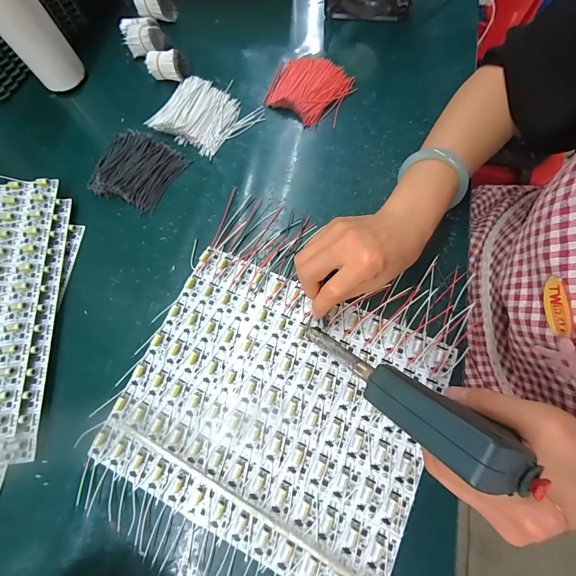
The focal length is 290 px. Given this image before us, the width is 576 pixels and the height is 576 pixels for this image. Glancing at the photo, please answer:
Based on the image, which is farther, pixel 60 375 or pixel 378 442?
pixel 60 375

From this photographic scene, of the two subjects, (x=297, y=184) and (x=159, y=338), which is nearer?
(x=159, y=338)

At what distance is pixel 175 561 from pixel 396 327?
29.2 centimetres

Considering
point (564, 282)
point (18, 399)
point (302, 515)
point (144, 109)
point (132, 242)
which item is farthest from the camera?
point (144, 109)

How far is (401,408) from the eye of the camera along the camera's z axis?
0.177 meters

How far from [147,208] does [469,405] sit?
385mm

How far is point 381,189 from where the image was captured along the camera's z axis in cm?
34.9

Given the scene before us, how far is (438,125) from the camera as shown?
1.025 ft

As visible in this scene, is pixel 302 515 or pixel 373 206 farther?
pixel 373 206

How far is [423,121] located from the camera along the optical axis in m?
0.370

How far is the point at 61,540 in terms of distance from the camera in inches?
10.39

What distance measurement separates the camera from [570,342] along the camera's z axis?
0.193 m

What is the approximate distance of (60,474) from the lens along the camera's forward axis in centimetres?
28.0

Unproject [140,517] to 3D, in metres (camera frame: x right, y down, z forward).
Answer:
(-0.134, 0.209, 0.266)

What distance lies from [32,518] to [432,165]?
502 millimetres

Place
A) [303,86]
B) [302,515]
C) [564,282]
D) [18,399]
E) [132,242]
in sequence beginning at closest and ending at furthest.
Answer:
[564,282]
[302,515]
[18,399]
[132,242]
[303,86]

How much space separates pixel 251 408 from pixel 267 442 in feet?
0.111

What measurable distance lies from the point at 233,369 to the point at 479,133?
33.6 centimetres

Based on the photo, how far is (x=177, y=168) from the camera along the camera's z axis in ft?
1.237

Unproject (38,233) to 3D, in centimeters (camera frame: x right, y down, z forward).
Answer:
(-28.6, -6.3, 33.5)

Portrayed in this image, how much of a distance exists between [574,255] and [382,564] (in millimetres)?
281

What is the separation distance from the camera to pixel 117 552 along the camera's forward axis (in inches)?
10.20

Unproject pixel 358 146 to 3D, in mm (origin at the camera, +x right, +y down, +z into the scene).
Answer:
(89, -179, 369)
